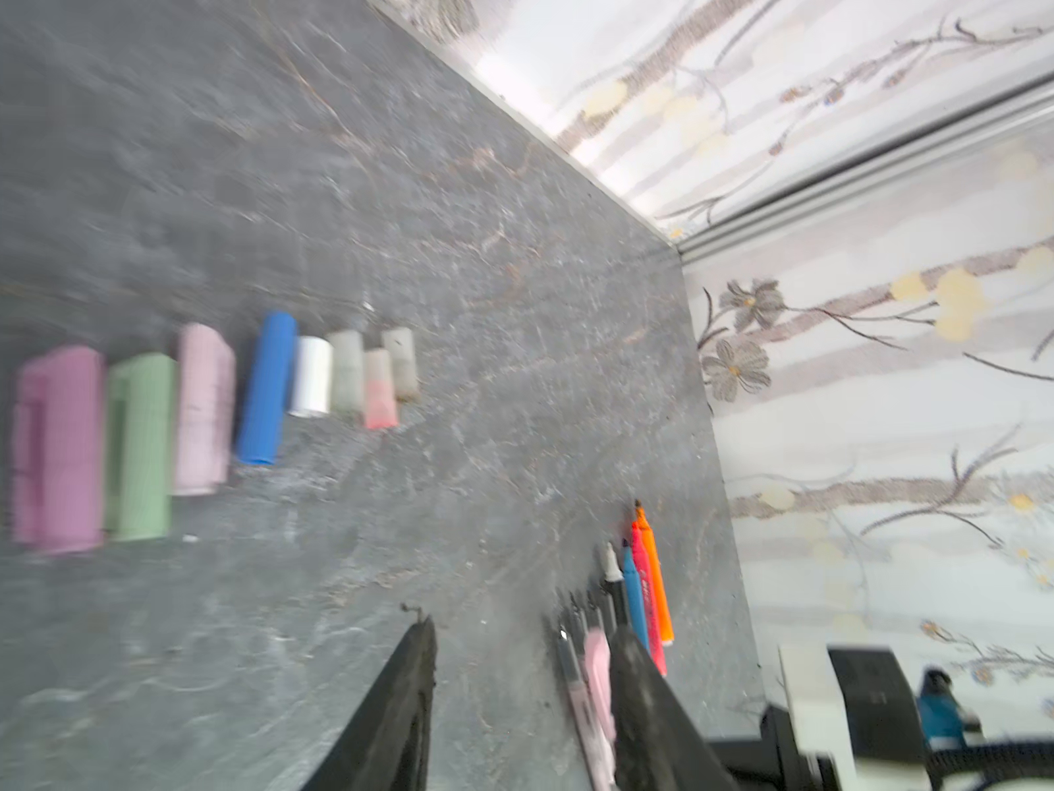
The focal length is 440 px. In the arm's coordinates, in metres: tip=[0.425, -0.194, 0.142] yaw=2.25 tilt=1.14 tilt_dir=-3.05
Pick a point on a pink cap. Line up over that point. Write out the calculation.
Pink cap: pixel (58, 413)
Spot straight below the gripper: (259, 620)
Error right in the picture: about -0.073 m
Error up in the picture: about 0.056 m
Picture right, in the arm's axes = (cos(yaw), sin(yaw)) = (cos(2.25), sin(2.25)) = (-0.628, 0.778)
Picture up, in the arm's axes = (-sin(yaw), cos(yaw)) = (-0.778, -0.628)
Move = error right * picture right + error up * picture up = -0.073 * (-0.628, 0.778) + 0.056 * (-0.778, -0.628) = (0.002, -0.092) m
Goal = tip + move = (0.425, -0.194) + (0.002, -0.092) = (0.427, -0.286) m
Distance to move = sqrt(0.002^2 + (-0.092)^2) = 0.092 m
Lined up already (within 0.02 m)? 0.092 >= 0.02, so no
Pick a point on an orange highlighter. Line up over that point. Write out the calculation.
Orange highlighter: pixel (643, 525)
Spot straight below the gripper: (259, 620)
Error right in the picture: about 0.319 m
Error up in the picture: about 0.057 m
Picture right, in the arm's axes = (cos(yaw), sin(yaw)) = (cos(2.25), sin(2.25)) = (-0.628, 0.778)
Picture up, in the arm's axes = (-sin(yaw), cos(yaw)) = (-0.778, -0.628)
Move = error right * picture right + error up * picture up = 0.319 * (-0.628, 0.778) + 0.057 * (-0.778, -0.628) = (-0.245, 0.212) m
Goal = tip + move = (0.425, -0.194) + (-0.245, 0.212) = (0.180, 0.018) m
Distance to move = sqrt((-0.245)^2 + 0.212^2) = 0.324 m
Lined up already (within 0.02 m)? 0.324 >= 0.02, so no
